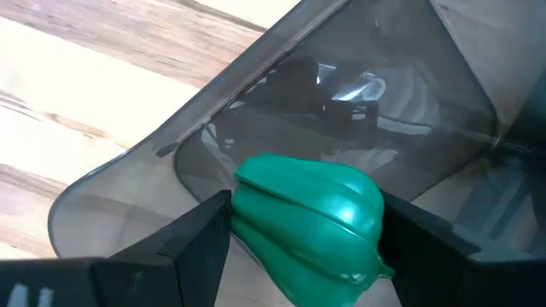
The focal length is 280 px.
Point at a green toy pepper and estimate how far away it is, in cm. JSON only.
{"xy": [308, 203], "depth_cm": 8.4}
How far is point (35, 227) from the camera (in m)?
0.19
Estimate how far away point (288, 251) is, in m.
0.09
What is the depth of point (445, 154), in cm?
16.9
